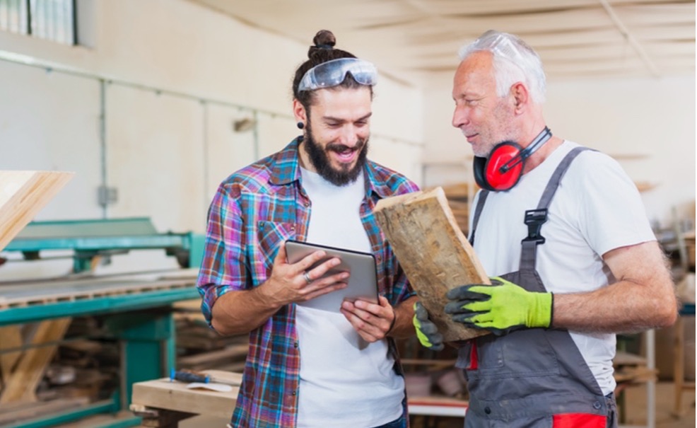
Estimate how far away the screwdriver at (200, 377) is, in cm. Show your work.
Opposite edges: (170, 375), (239, 381)
True size across the line of sight ≈ 26.1 cm
Apparent size = √((239 - 170)² + (381 - 375)²) = 69 px
Focal length ≈ 810 px
Depth = focal length · true size / apparent size = 810 · 26.1 / 69 = 306.4 cm
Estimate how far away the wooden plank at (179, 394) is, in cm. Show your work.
Opposite edges: (132, 386), (238, 395)
True size across the line of sight ≈ 37.4 cm
Apparent size = √((238 - 132)² + (395 - 386)²) = 106 px
Depth = focal length · true size / apparent size = 810 · 37.4 / 106 = 285.8 cm
